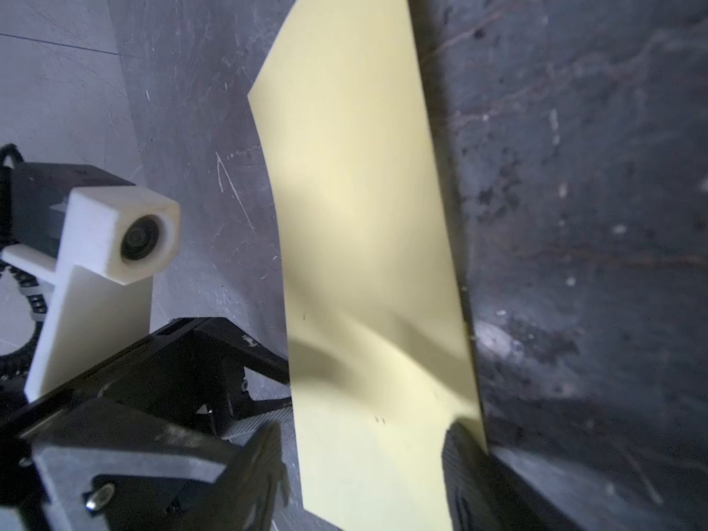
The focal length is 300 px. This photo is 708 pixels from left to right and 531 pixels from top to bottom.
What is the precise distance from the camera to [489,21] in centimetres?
6.2

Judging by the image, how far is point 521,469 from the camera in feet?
0.256

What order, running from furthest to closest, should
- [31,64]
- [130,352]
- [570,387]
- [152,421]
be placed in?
1. [31,64]
2. [130,352]
3. [152,421]
4. [570,387]

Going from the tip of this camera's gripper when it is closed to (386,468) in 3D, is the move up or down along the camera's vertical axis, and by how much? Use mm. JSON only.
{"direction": "down", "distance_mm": 27}

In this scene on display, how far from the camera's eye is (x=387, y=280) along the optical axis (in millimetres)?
100

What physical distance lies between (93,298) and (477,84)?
0.152m

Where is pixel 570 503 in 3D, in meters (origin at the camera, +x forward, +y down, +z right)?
(0.070, 0.054, 0.053)

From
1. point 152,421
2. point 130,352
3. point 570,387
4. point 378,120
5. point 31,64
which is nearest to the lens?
point 570,387

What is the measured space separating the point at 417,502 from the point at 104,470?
0.108 metres

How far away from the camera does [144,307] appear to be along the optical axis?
0.151 meters

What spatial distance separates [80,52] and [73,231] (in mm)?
523

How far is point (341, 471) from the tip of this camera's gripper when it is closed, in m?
0.065

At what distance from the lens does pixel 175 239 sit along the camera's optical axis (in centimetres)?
13.8

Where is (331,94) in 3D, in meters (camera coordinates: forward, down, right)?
(0.102, -0.054, -0.008)

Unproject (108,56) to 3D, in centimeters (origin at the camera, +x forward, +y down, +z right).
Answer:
(46.0, -29.4, -36.7)

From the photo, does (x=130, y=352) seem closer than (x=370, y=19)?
No

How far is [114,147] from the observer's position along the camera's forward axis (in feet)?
1.620

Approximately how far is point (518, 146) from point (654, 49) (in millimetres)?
23

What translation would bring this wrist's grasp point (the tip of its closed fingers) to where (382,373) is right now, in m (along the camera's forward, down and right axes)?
(0.018, -0.013, 0.009)

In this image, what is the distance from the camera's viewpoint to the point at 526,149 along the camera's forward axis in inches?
2.43

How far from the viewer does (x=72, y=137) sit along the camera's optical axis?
18.14 inches

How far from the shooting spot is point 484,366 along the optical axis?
0.081m

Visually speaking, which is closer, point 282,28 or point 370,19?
point 370,19

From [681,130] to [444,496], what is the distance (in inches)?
4.34

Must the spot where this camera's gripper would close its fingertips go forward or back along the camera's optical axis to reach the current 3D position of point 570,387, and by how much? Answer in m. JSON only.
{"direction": "back", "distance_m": 0.029}

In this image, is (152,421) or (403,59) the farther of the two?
(152,421)
